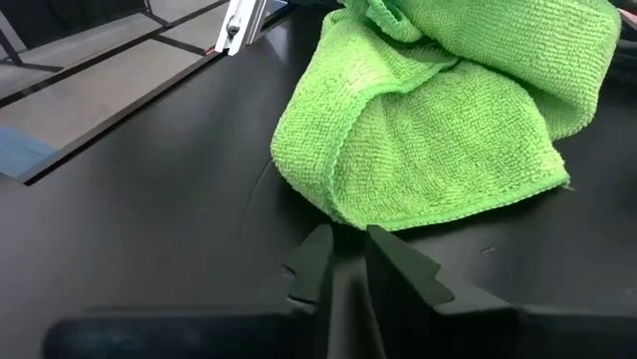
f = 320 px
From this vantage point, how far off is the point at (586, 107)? 14.8 centimeters
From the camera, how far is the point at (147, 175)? 14.3 centimeters
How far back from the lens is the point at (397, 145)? 14.3 centimeters
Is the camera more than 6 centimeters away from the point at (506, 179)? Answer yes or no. yes
